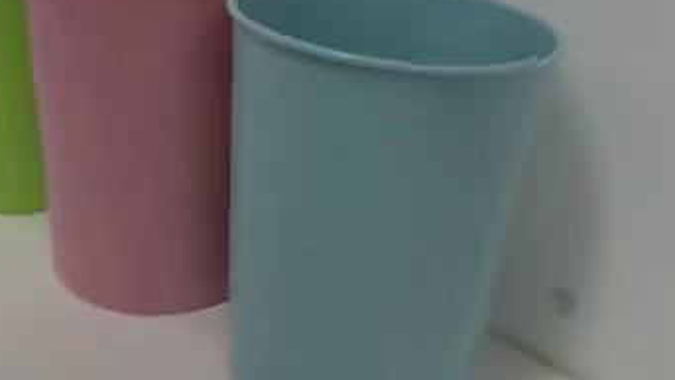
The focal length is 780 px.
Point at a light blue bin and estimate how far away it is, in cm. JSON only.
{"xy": [378, 172], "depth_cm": 33.9}
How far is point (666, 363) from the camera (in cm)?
46.4
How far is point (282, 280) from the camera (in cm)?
38.9
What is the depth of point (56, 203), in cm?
49.8
